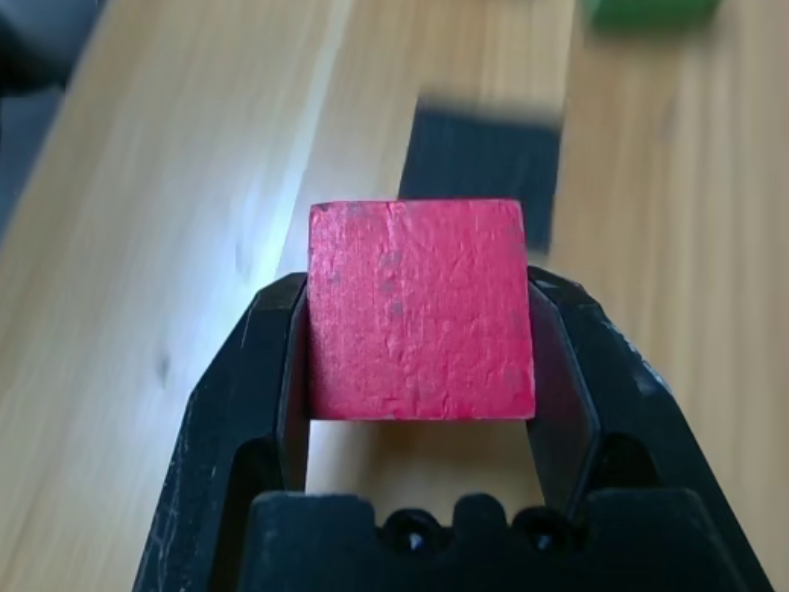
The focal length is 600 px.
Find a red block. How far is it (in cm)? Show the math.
Location: (418, 308)
Edges: (417, 199), (422, 418)
Size in the image = sqrt((422 - 417)^2 + (418 - 199)^2) = 219 px
Real size ≈ 4.2 cm
Depth = focal length * real size / size in the image = 600 * 4.2 / 219 = 11.5 cm
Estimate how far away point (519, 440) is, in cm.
16.1
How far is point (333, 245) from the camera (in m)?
0.12
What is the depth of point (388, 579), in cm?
5.7
